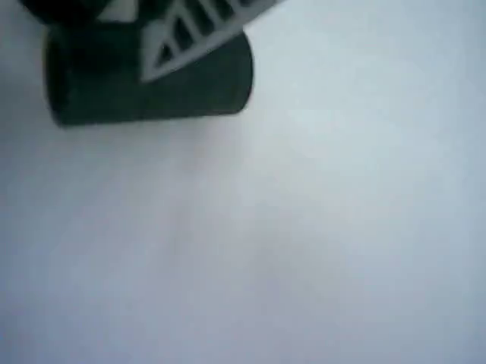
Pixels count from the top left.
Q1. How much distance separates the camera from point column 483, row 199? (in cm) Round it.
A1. 14 centimeters

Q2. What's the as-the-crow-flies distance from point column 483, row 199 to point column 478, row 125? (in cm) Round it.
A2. 3 centimeters

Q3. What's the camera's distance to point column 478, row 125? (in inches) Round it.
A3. 5 inches

